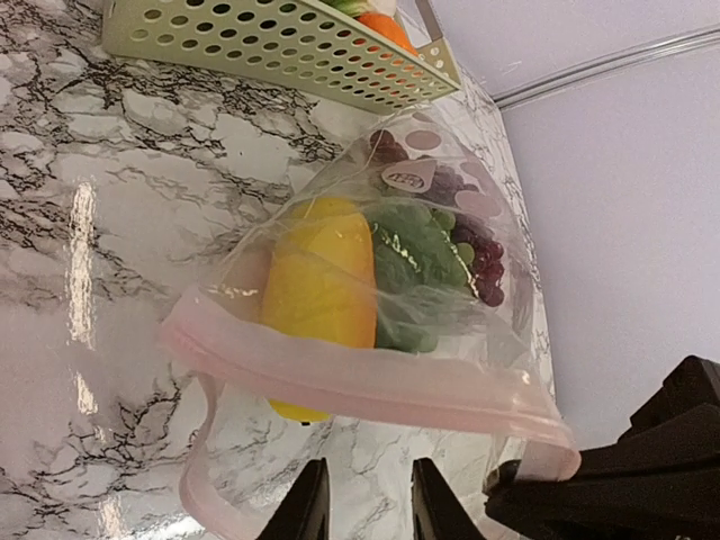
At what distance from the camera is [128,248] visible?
0.149m

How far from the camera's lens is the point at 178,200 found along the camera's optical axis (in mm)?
172

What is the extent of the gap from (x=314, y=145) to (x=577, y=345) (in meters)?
0.675

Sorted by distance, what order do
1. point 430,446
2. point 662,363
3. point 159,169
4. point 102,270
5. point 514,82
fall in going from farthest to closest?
point 514,82
point 662,363
point 430,446
point 159,169
point 102,270

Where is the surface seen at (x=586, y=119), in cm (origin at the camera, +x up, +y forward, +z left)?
(34.5, 68.6, -48.0)

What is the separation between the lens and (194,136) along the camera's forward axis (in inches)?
7.27

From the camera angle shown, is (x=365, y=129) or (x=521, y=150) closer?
(x=365, y=129)

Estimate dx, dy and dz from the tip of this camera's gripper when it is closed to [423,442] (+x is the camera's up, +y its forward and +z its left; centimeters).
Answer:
(-8.4, 20.1, -4.6)

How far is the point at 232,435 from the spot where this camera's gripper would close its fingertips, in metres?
0.106

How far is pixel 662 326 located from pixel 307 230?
0.738 m

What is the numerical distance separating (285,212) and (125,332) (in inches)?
4.62

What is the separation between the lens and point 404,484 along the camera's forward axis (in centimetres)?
26.4

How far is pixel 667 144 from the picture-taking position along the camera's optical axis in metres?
0.575

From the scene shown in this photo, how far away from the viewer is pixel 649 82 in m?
0.589

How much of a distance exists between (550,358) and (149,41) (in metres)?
0.781

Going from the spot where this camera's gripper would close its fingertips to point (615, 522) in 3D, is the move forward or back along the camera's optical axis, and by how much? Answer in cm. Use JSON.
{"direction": "back", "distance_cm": 2.4}

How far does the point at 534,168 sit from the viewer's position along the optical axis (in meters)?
0.762

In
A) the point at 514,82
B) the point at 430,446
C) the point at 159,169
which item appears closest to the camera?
the point at 159,169

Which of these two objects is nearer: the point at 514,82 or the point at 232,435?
the point at 232,435

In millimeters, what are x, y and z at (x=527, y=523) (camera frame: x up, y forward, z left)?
(-68, 83, -44)

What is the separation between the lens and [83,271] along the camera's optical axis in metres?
0.130

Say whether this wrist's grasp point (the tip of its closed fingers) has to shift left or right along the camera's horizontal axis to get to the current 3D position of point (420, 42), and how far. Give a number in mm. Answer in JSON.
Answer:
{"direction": "right", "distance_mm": 77}

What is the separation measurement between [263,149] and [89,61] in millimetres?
120

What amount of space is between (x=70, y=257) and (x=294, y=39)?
0.533ft

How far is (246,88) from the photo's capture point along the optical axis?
21.9 centimetres

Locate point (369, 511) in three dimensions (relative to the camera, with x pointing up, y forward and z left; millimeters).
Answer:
(-162, 229, -2)
